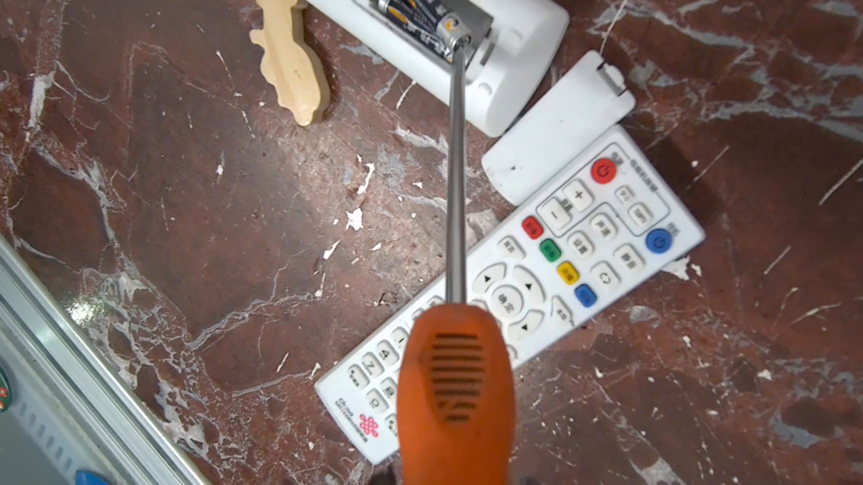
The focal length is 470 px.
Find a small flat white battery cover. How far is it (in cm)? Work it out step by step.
Pixel: (562, 125)
Edge pixels: (497, 190), (619, 71)
Apparent span = √((619 − 497)² + (190 − 71)²) = 170 px
Physical span ≈ 6.2 cm
Depth = focal length × physical span ÷ apparent span = 470 × 6.2 ÷ 170 = 17.1 cm
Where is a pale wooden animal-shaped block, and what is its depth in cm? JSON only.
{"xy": [294, 60], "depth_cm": 20.9}
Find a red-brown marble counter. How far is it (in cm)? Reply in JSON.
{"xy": [808, 240], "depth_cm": 16.6}
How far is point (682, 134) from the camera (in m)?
0.173
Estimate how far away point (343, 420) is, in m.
0.231
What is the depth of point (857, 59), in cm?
15.0
